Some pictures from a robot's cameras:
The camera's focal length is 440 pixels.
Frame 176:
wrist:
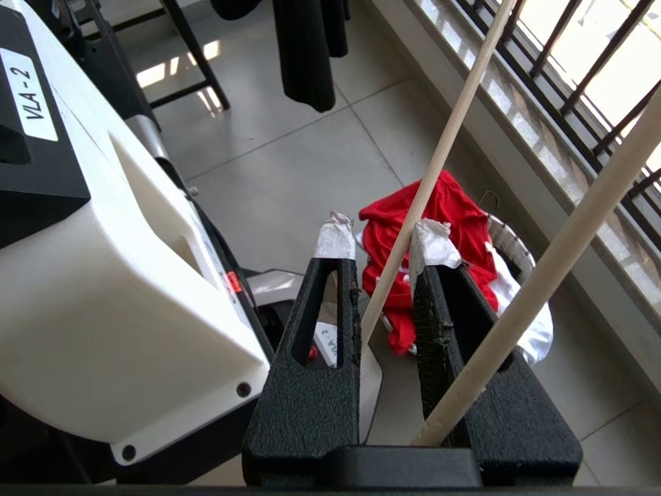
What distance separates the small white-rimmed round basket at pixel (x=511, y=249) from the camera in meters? approximately 1.003 m
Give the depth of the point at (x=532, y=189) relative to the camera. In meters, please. approximately 1.210 m
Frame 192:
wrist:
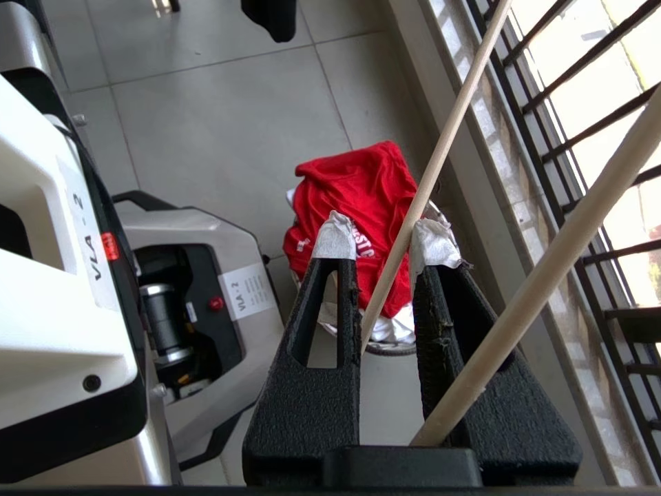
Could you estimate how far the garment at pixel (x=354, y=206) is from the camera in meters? approximately 0.919 m
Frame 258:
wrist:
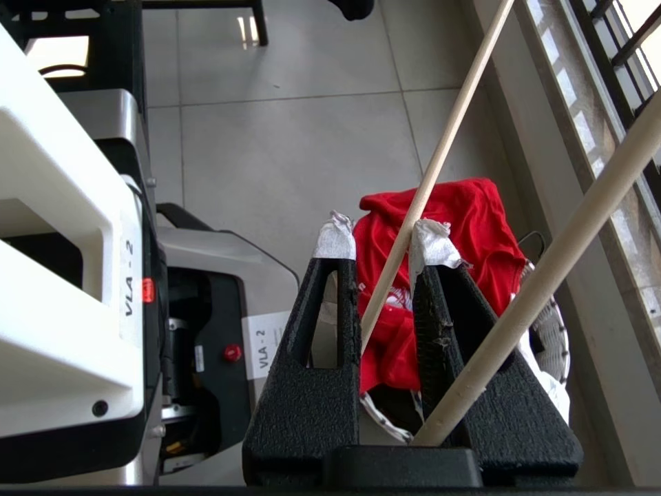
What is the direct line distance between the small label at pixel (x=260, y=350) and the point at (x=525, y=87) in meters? approximately 0.889 m
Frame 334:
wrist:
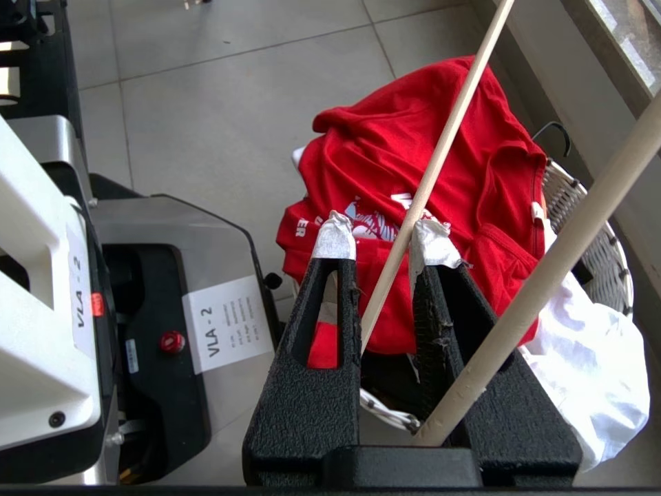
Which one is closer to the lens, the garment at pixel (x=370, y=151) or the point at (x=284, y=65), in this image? the garment at pixel (x=370, y=151)
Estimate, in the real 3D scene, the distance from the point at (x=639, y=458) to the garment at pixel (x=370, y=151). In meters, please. approximately 0.680 m
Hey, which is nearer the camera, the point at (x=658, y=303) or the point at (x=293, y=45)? the point at (x=658, y=303)
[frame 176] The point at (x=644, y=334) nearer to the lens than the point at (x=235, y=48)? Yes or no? yes
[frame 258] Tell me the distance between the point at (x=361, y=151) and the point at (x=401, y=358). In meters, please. approximately 0.709 m
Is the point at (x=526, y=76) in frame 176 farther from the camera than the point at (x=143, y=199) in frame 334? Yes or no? yes
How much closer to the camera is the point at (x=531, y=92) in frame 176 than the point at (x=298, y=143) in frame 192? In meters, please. 0.182 m
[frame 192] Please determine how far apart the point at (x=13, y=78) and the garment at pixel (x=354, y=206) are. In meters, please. approximately 0.658 m
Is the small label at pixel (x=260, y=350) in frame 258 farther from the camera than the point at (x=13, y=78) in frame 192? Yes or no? yes
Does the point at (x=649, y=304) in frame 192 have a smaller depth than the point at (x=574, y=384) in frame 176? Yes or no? yes
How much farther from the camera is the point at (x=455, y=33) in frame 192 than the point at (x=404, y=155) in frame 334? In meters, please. 0.659 m
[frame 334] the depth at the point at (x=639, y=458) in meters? approximately 0.705 m
